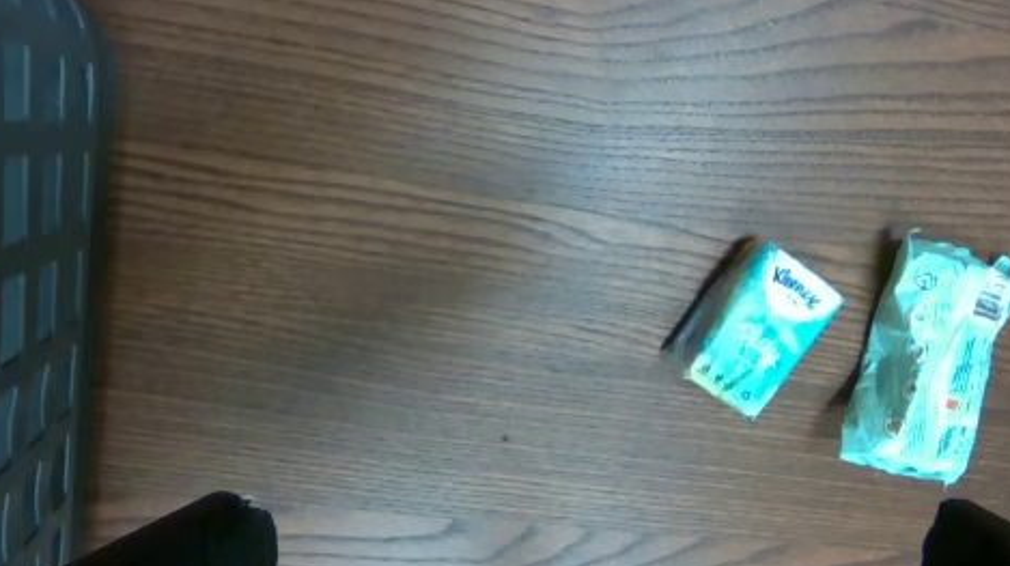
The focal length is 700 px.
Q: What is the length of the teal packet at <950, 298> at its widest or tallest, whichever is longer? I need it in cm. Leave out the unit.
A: 11.5
